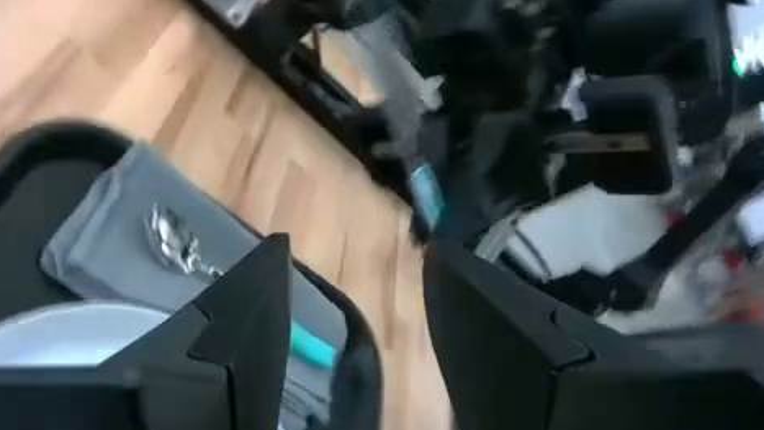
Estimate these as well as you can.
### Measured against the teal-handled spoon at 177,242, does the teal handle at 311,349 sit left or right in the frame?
Right.

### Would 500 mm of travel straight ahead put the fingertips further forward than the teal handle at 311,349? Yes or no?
Yes.

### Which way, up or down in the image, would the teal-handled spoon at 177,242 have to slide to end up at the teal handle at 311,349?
Down.

